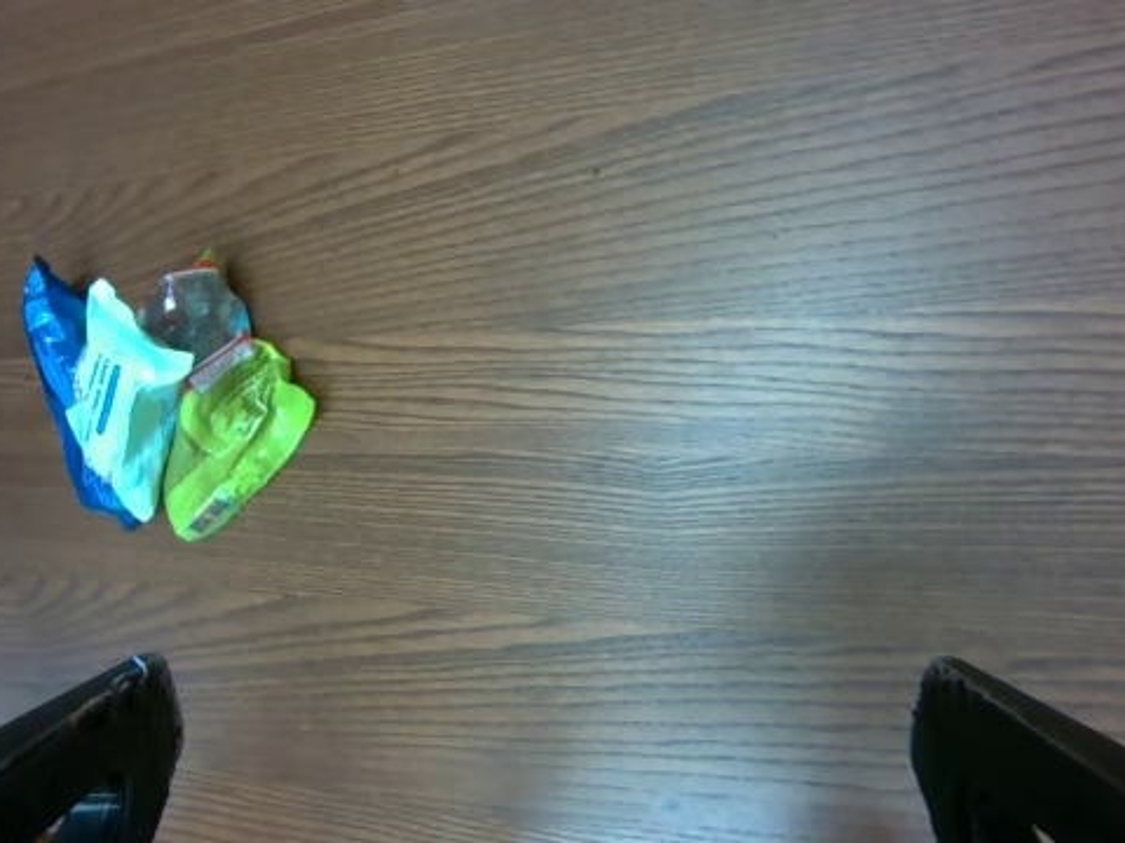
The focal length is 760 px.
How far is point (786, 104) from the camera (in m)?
0.395
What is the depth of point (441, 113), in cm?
46.1
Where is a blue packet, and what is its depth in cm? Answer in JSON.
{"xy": [50, 303], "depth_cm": 50.4}
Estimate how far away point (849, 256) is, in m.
0.383
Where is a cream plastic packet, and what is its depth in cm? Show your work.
Pixel: (130, 371)
Edges: (76, 388), (176, 413)
Span in the image = sqrt((176 - 76)^2 + (413 - 388)^2) = 103 px
Real span ≈ 6.2 cm
Distance = focal length * real span / span in the image = 760 * 6.2 / 103 = 45.7 cm
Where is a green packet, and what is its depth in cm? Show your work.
Pixel: (244, 410)
Edges: (164, 493), (290, 367)
Span in the image = sqrt((290 - 164)^2 + (493 - 367)^2) = 178 px
Real span ≈ 11.2 cm
Distance = focal length * real span / span in the image = 760 * 11.2 / 178 = 47.8 cm
